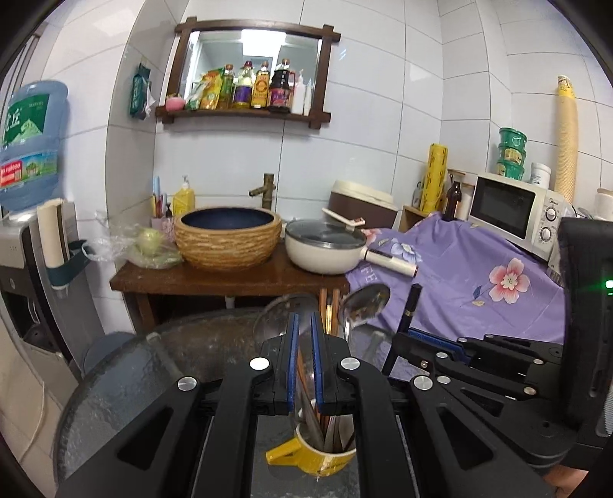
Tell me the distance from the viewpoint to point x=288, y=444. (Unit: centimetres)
19.4 cm
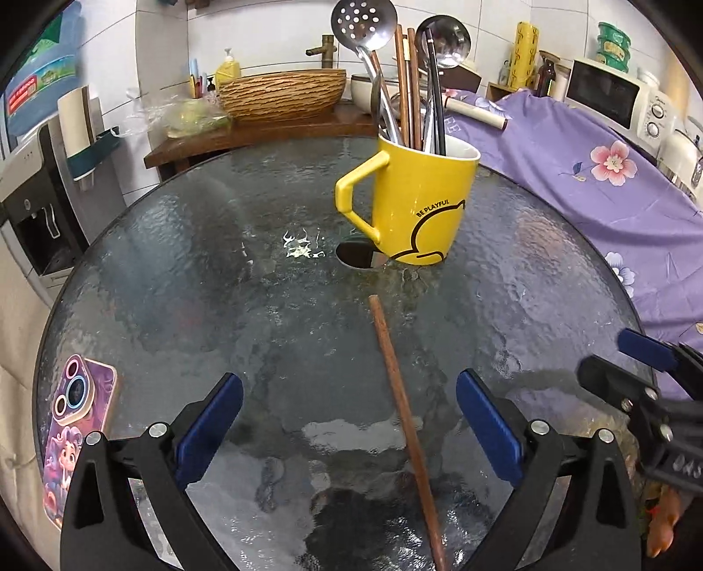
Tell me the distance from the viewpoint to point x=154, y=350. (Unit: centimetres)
16.3 cm
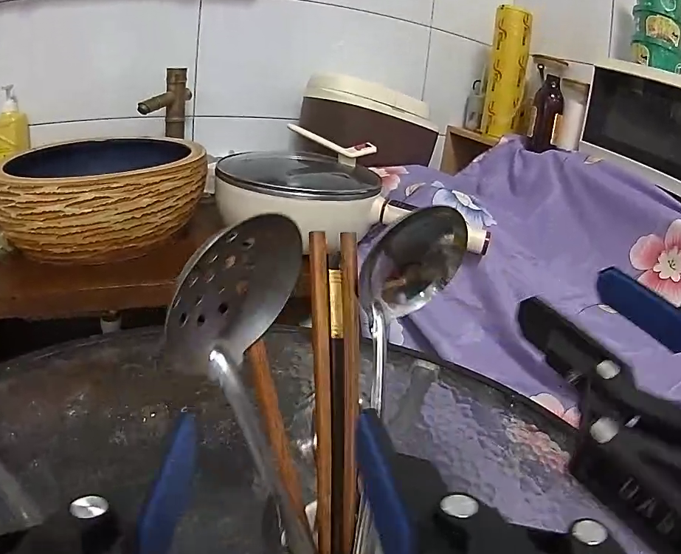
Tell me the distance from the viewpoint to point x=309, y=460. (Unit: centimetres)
35.8 cm
